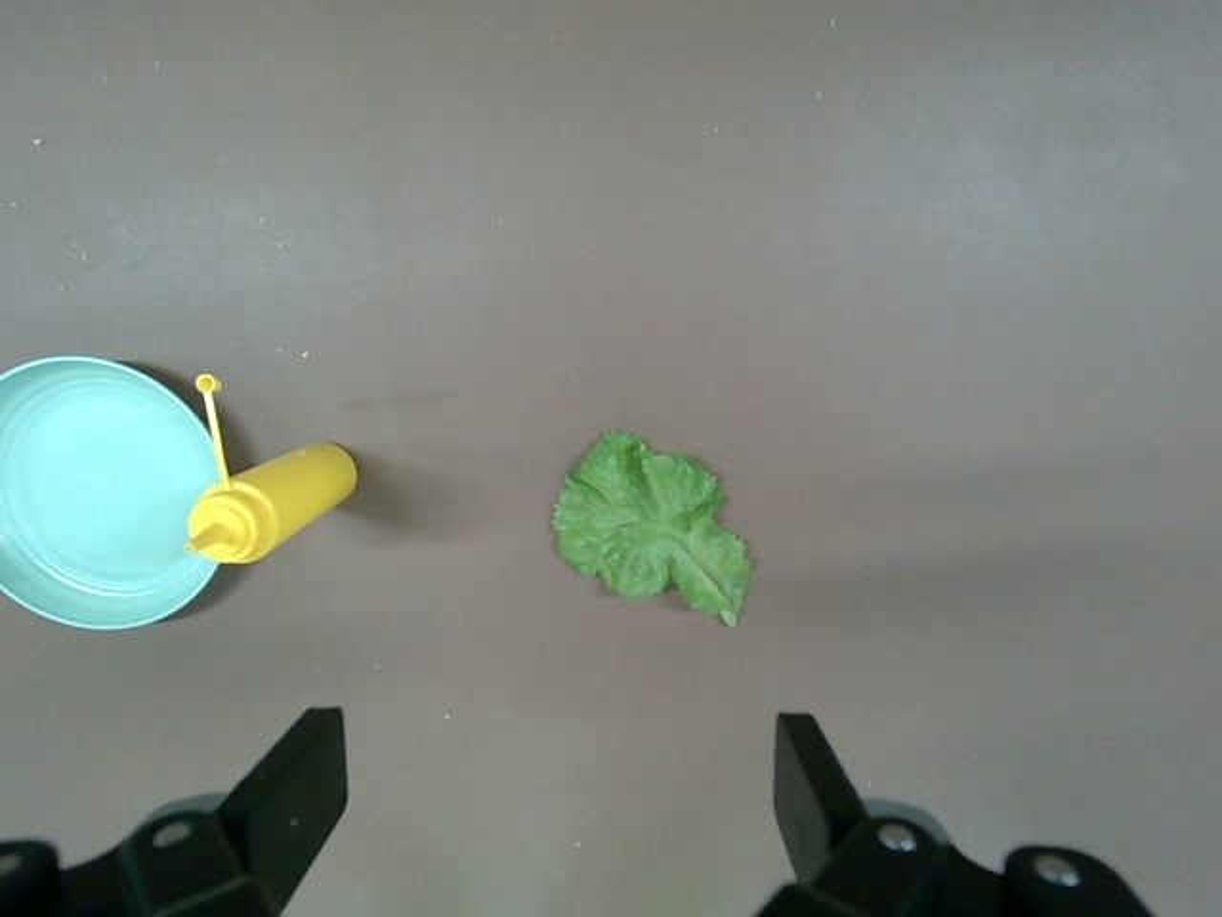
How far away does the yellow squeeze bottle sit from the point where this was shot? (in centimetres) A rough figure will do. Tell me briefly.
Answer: 39 cm, roughly.
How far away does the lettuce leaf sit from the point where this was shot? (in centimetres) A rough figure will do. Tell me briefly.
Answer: 54 cm, roughly.
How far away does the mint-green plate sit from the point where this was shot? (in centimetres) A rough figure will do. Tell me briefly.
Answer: 53 cm, roughly.
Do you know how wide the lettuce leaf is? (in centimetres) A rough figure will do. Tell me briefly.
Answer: 14 cm or so.
